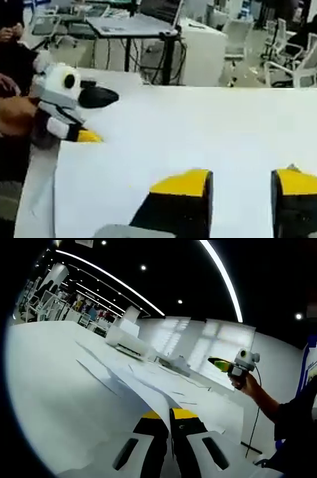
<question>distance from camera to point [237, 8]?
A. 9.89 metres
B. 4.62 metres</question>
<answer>B</answer>
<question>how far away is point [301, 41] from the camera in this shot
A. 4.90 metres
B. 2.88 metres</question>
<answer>B</answer>
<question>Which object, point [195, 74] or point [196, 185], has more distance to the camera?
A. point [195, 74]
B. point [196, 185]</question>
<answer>A</answer>
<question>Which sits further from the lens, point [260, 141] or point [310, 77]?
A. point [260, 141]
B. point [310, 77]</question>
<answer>B</answer>
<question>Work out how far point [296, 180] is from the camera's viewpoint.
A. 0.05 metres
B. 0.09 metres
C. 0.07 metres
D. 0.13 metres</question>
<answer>B</answer>
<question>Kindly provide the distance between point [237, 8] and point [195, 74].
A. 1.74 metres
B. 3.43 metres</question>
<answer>B</answer>
